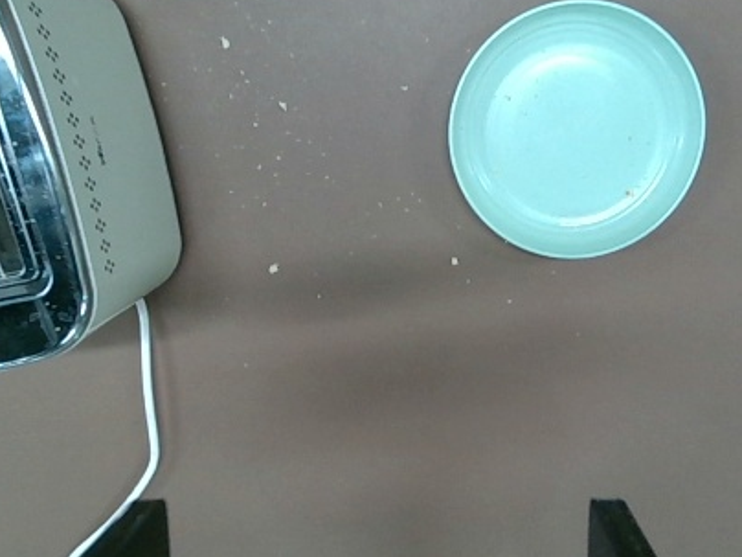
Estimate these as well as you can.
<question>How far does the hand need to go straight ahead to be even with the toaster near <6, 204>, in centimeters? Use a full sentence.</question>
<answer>Ignoring sideways offset, the toaster near <6, 204> is ahead of the fingertips along the gripper's pointing direction by 24.6 cm.</answer>
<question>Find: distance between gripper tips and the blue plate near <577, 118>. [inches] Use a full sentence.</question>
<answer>Distance from the claw tips to the blue plate near <577, 118> is estimated at 17.7 in.</answer>
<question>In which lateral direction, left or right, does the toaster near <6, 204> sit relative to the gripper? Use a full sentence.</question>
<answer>Compared with the jaws, the toaster near <6, 204> is off to the left.</answer>
